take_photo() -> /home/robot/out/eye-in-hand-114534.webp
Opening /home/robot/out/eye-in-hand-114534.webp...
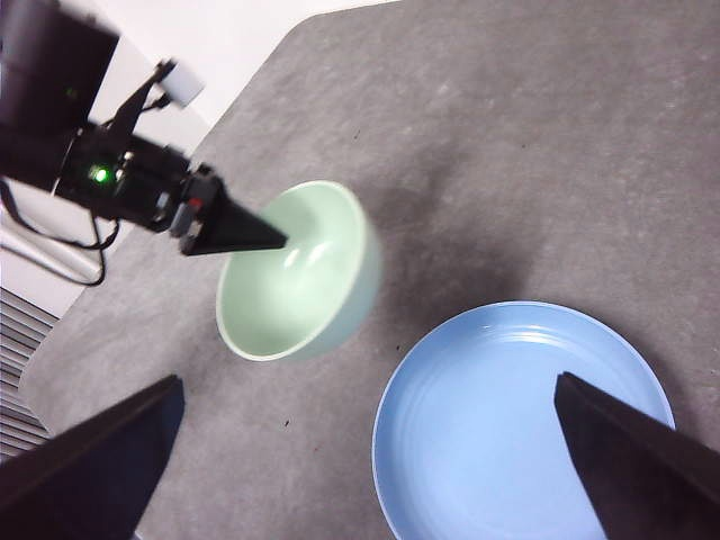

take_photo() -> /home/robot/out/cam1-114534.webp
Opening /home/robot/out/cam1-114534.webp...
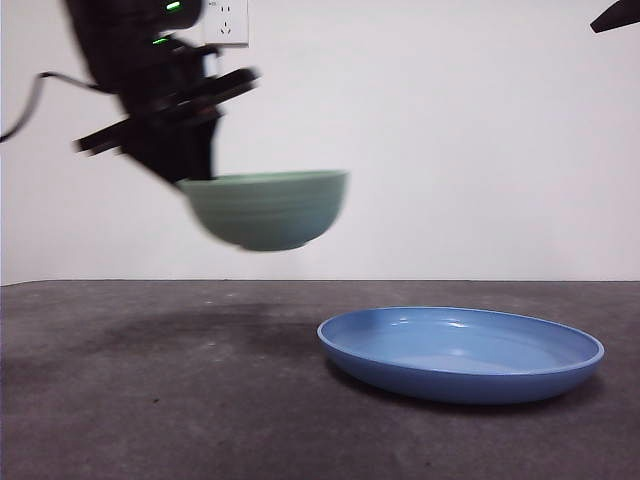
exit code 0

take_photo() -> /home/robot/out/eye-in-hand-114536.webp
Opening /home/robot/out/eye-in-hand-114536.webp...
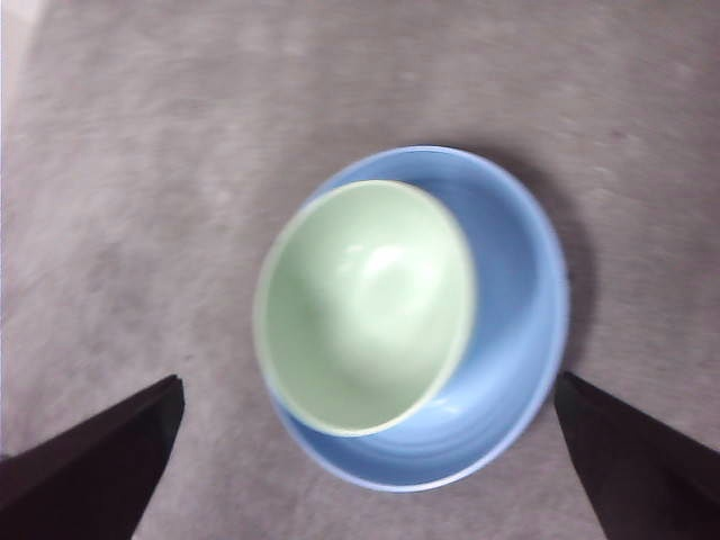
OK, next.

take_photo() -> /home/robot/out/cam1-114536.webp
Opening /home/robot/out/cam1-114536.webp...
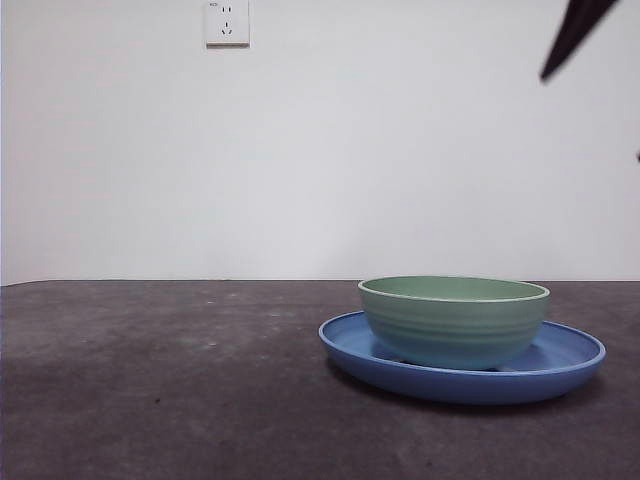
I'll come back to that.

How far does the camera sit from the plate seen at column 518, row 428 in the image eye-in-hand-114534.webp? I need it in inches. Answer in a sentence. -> The plate seen at column 518, row 428 in the image eye-in-hand-114534.webp sits 14.0 inches from the camera.
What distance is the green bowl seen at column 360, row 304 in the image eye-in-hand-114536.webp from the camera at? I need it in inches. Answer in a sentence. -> Relative to the camera, the green bowl seen at column 360, row 304 in the image eye-in-hand-114536.webp sits at a depth of 13.3 inches.
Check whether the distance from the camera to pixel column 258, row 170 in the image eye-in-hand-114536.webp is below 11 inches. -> No.
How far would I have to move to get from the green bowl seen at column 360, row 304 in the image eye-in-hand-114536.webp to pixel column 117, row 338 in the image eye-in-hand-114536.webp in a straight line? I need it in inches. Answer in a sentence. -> A straight line from the green bowl seen at column 360, row 304 in the image eye-in-hand-114536.webp to pixel column 117, row 338 in the image eye-in-hand-114536.webp would be 10.6 inches long.
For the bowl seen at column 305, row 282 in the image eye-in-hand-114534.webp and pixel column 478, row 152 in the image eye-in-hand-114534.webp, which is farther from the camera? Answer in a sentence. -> Of the bowl seen at column 305, row 282 in the image eye-in-hand-114534.webp and pixel column 478, row 152 in the image eye-in-hand-114534.webp, the one with the larger depth is pixel column 478, row 152 in the image eye-in-hand-114534.webp.
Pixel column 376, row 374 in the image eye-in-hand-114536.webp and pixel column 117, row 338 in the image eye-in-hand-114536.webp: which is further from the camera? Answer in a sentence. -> Of the pair pixel column 376, row 374 in the image eye-in-hand-114536.webp and pixel column 117, row 338 in the image eye-in-hand-114536.webp, the one farther out is pixel column 117, row 338 in the image eye-in-hand-114536.webp.
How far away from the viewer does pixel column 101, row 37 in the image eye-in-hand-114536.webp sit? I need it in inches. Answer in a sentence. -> From where the picture was taken, pixel column 101, row 37 in the image eye-in-hand-114536.webp is about 24.0 inches away.
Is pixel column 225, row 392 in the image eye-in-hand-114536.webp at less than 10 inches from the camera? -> No.
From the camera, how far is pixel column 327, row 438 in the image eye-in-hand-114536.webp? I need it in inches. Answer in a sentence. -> Pixel column 327, row 438 in the image eye-in-hand-114536.webp has a depth from the camera of 12.5 inches.
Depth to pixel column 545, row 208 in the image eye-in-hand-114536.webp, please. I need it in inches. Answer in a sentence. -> From where the picture was taken, pixel column 545, row 208 in the image eye-in-hand-114536.webp is about 11.4 inches away.
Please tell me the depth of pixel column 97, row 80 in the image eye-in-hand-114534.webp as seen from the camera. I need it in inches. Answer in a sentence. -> Along the camera's viewing axis, pixel column 97, row 80 in the image eye-in-hand-114534.webp is 11.6 inches out.
